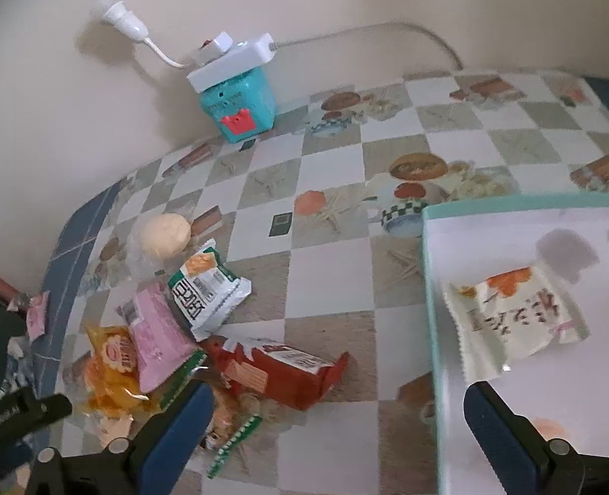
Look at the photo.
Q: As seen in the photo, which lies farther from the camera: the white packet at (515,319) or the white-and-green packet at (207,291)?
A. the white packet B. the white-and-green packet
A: B.
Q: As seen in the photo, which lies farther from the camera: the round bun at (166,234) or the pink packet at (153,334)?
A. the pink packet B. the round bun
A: B.
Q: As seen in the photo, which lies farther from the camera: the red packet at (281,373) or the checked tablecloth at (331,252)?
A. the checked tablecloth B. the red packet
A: A.
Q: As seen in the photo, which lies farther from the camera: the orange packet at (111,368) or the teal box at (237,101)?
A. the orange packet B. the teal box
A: B.
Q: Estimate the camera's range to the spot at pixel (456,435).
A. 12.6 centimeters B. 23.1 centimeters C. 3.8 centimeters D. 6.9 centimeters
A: A.
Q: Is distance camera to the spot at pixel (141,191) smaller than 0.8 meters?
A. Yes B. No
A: A.
